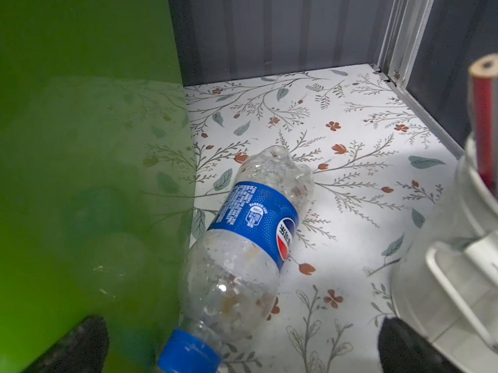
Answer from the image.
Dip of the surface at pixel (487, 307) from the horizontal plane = 88°
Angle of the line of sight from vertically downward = 43°
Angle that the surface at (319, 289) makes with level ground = 0°
